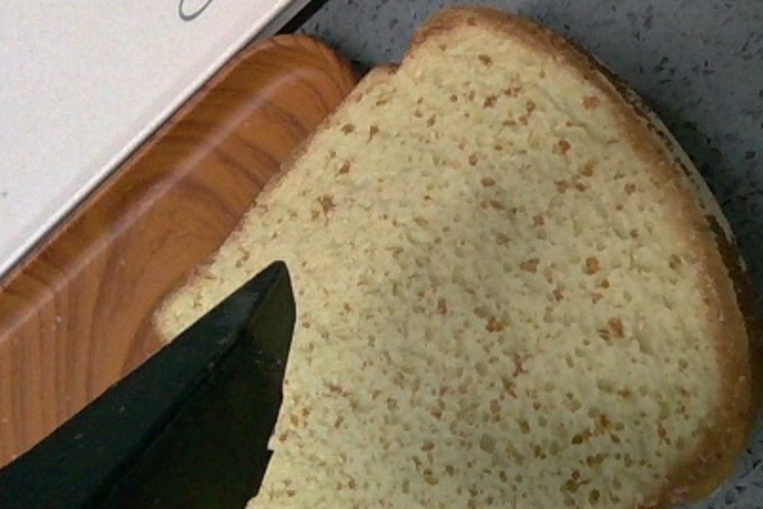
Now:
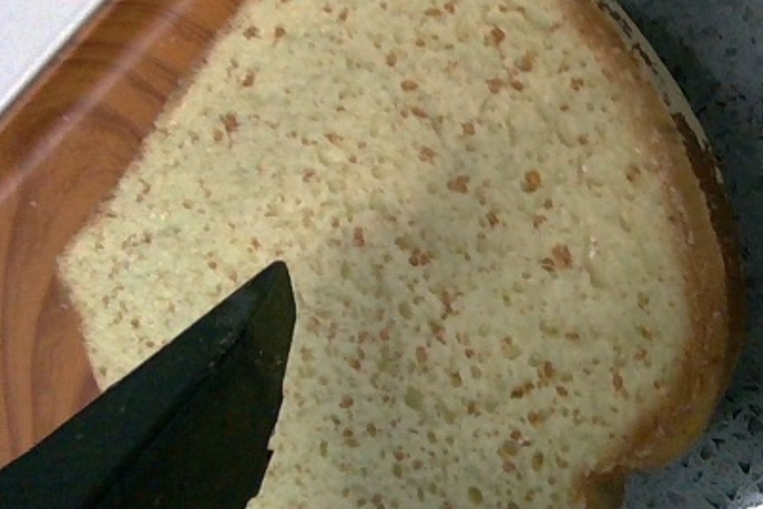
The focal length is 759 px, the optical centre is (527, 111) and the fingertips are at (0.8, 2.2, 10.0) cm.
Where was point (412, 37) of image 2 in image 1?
[491, 142]
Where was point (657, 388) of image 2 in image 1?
[694, 437]
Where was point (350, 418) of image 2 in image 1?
[430, 460]
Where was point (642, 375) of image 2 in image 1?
[682, 426]
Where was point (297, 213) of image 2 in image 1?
[385, 283]
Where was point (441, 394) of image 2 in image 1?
[511, 439]
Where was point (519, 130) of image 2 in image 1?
[581, 223]
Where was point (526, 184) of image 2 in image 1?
[586, 267]
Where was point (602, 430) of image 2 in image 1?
[648, 471]
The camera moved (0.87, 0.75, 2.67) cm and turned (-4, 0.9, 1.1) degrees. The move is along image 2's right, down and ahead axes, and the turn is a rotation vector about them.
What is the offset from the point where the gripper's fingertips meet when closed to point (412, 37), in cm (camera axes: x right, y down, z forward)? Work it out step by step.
Match in image 1: (491, 142)
Lens distortion: small
With the camera's turn undone = (491, 142) rotated by (4, -0.9, -1.1) degrees = (479, 90)
Shift in x = 479 - 412 = 67 px
Pixels from centre = 479 - 527 = -48 px
Depth = (focal length * move right - pixels from centre * move ahead) / shift = (759 * 0.87 - (-48) * 2.67) / 67 = (660.33 - (-128.16)) / 67 = 788.49 / 67 = 11.8 cm
Right of the camera = (x - centre x) * depth / focal length = (412 - 527) * 11.8 / 759 = -1.8 cm
Down from the camera = (y - centre y) * depth / focal length = (37 - 111) * 11.8 / 759 = -1.2 cm
From the fingertips = (right, down, depth) - fingertips = (-1.8, -1.2, 11.8) - (0.8, 2.2, 10.0) = (-2.6, -3.4, 1.8) cm
Would the fingertips close on that exact spot? no
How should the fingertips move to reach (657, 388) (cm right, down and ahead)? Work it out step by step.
Match in image 1: (694, 437)
Lens distortion: small
With the camera's turn undone = (694, 437) rotated by (4, -0.9, -1.1) degrees = (683, 372)
Shift in x = 683 - 657 = 26 px
Pixels from centre = 683 - 527 = 156 px
Depth = (focal length * move right - pixels from centre * move ahead) / shift = (759 * 0.87 - 156 * 2.67) / 26 = (660.33 - 416.52) / 26 = 243.81 / 26 = 9.4 cm
Right of the camera = (x - centre x) * depth / focal length = (657 - 527) * 9.4 / 759 = 1.6 cm
Down from the camera = (y - centre y) * depth / focal length = (388 - 111) * 9.4 / 759 = 3.4 cm
From the fingertips = (right, down, depth) - fingertips = (1.6, 3.4, 9.4) - (0.8, 2.2, 10.0) = (0.8, 1.2, -0.6) cm
Would the fingertips close on that exact spot? yes
